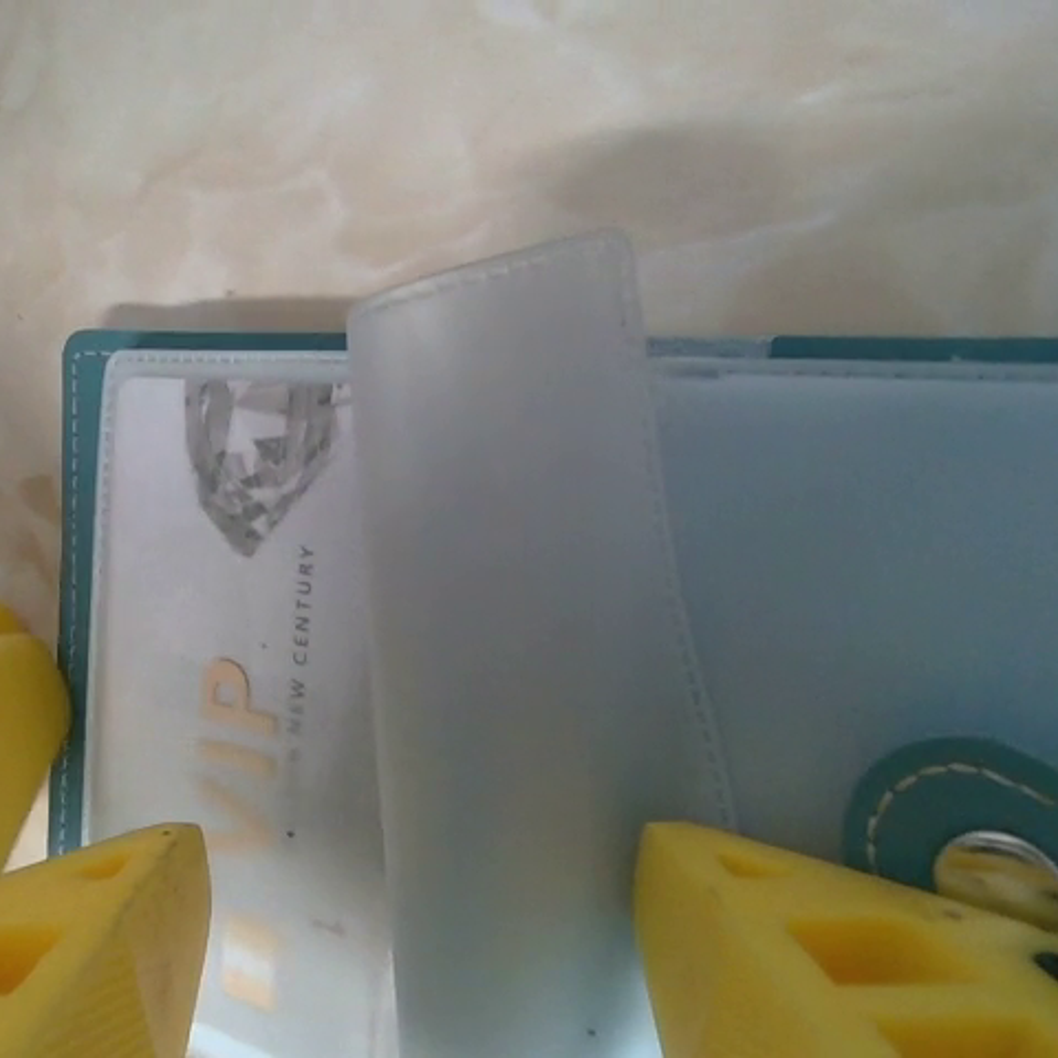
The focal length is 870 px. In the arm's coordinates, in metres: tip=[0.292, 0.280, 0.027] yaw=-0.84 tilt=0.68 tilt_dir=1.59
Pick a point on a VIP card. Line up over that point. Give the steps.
VIP card: pixel (210, 664)
Spot straight below the gripper: (444, 852)
Gap right in the picture ≈ -0.034 m
Gap up in the picture ≈ 0.019 m
Picture right, in the arm's axes = (cos(yaw), sin(yaw)) = (cos(-0.84), sin(-0.84)) = (0.667, -0.745)
Picture up, in the arm's axes = (-sin(yaw), cos(yaw)) = (0.745, 0.667)
Move = gap right * picture right + gap up * picture up = -0.034 * (0.667, -0.745) + 0.019 * (0.745, 0.667) = (-0.009, 0.038) m
New position = tip + move = (0.292, 0.280) + (-0.009, 0.038) = (0.283, 0.318) m
Distance to move = sqrt((-0.009)^2 + 0.038^2) = 0.039 m
Lined up before the move (within 0.02 m)? 0.039 >= 0.02, so no
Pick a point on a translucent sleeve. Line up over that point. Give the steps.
Translucent sleeve: pixel (519, 664)
Spot straight below the gripper: (444, 852)
Gap right in the picture ≈ 0.009 m
Gap up in the picture ≈ 0.022 m
Picture right, in the arm's axes = (cos(yaw), sin(yaw)) = (cos(-0.84), sin(-0.84)) = (0.667, -0.745)
Picture up, in the arm's axes = (-sin(yaw), cos(yaw)) = (0.745, 0.667)
Move = gap right * picture right + gap up * picture up = 0.009 * (0.667, -0.745) + 0.022 * (0.745, 0.667) = (0.022, 0.008) m
New position = tip + move = (0.292, 0.280) + (0.022, 0.008) = (0.314, 0.288) m
Distance to move = sqrt(0.022^2 + 0.008^2) = 0.023 m
Lined up before the move (within 0.02 m)? 0.023 >= 0.02, so no
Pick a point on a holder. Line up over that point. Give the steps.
Holder: pixel (907, 530)
Spot straight below the gripper: (444, 852)
Gap right in the picture ≈ 0.045 m
Gap up in the picture ≈ 0.036 m
Picture right, in the arm's axes = (cos(yaw), sin(yaw)) = (cos(-0.84), sin(-0.84)) = (0.667, -0.745)
Picture up, in the arm's axes = (-sin(yaw), cos(yaw)) = (0.745, 0.667)
Move = gap right * picture right + gap up * picture up = 0.045 * (0.667, -0.745) + 0.036 * (0.745, 0.667) = (0.057, -0.010) m
New position = tip + move = (0.292, 0.280) + (0.057, -0.010) = (0.349, 0.270) m
Distance to move = sqrt(0.057^2 + (-0.010)^2) = 0.058 m
Lined up before the move (within 0.02 m)? 0.058 >= 0.02, so no
